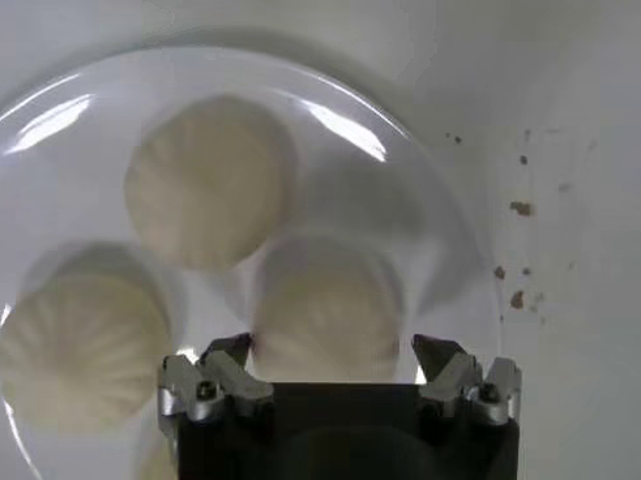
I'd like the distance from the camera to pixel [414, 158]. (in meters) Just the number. 0.233
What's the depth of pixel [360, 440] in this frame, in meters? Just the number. 0.129
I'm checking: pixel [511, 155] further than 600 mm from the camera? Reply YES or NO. NO
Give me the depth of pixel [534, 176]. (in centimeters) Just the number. 26.6
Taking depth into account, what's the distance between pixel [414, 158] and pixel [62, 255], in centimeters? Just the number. 19.7
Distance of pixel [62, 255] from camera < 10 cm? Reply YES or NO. NO
